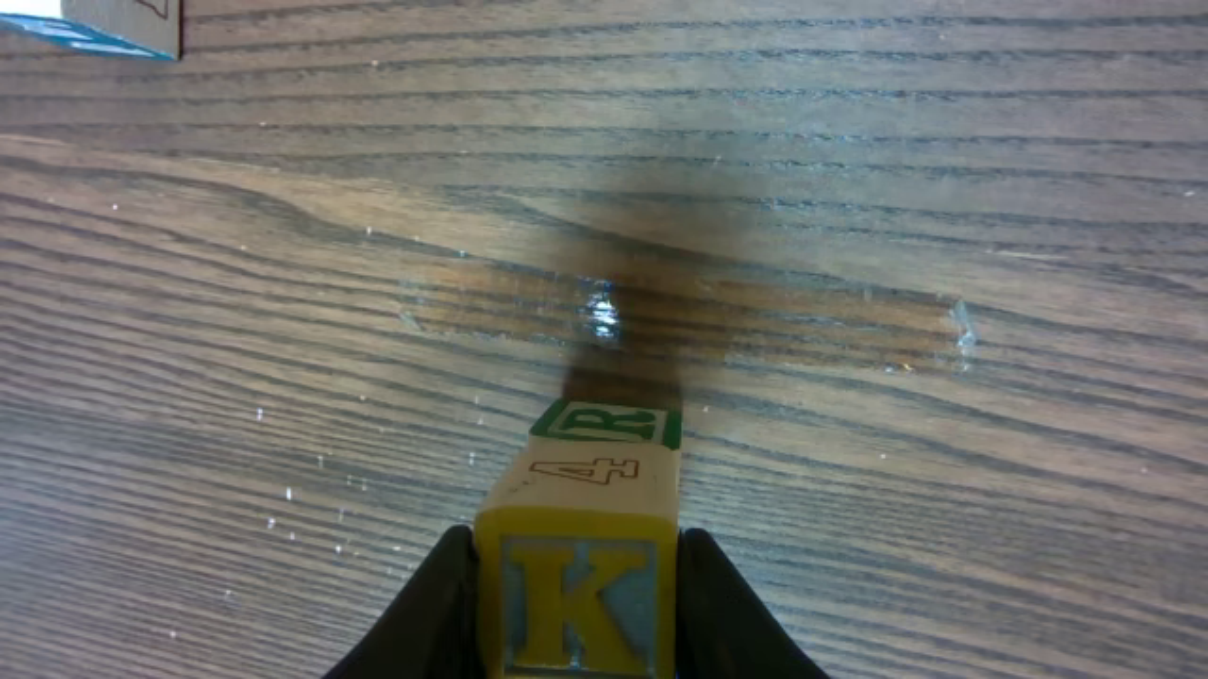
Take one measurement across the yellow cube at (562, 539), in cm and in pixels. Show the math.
Actual size ≈ 2.7 cm
Opposite edges: (475, 536), (675, 543)
Size in pixels = √((675 − 475)² + (543 − 536)²) = 200 px
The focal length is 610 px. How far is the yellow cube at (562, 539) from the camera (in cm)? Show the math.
Distance from the camera = focal length × actual size / size in pixels = 610 × 2.7 / 200 = 8.2 cm
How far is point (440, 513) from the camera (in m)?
0.158
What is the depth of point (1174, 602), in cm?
13.4
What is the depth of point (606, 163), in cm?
13.8
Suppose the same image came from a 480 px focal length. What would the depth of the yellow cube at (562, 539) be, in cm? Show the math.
Distance from the camera = focal length × actual size / size in pixels = 480 × 2.7 / 200 = 6.5 cm
